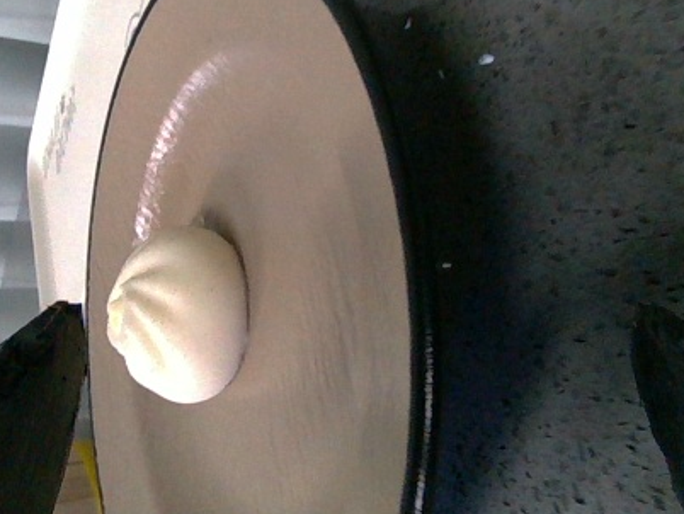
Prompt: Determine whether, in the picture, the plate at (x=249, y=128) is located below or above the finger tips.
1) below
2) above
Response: 2

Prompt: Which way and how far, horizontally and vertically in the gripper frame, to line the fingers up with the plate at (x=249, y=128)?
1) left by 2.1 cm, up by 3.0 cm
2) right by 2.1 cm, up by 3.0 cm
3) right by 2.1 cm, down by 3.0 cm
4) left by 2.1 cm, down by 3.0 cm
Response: 4

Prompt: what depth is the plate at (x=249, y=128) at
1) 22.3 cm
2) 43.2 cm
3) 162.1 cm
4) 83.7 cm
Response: 1

